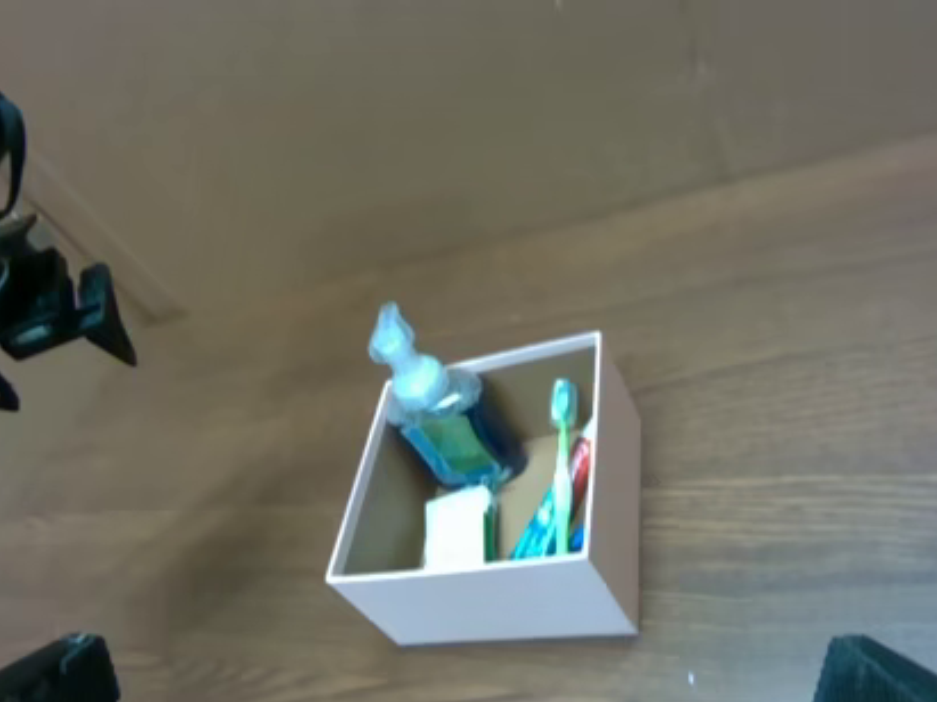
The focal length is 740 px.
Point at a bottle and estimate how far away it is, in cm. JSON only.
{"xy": [457, 434], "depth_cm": 57.8}
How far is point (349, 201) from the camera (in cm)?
90.1
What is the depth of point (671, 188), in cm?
78.0
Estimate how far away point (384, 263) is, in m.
0.963
